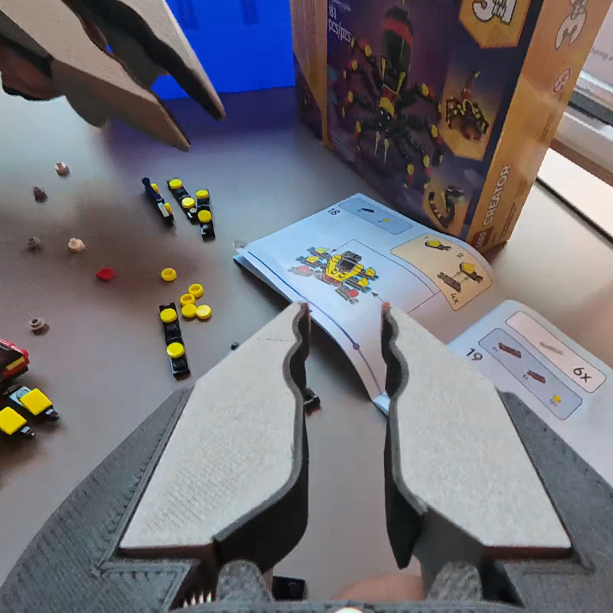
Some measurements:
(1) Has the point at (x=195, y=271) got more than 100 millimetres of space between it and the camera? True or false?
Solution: True.
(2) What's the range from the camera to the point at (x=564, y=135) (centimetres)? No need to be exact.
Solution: The depth is 21 centimetres.
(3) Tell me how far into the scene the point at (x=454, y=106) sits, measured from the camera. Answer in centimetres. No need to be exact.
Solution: The point at (x=454, y=106) sits about 21 centimetres away.
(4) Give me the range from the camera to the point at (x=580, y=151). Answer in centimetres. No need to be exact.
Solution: Its depth is about 21 centimetres.
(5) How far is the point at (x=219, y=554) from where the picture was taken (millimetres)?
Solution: The point at (x=219, y=554) sits about 61 millimetres away.
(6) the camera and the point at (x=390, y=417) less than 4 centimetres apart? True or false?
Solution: False.
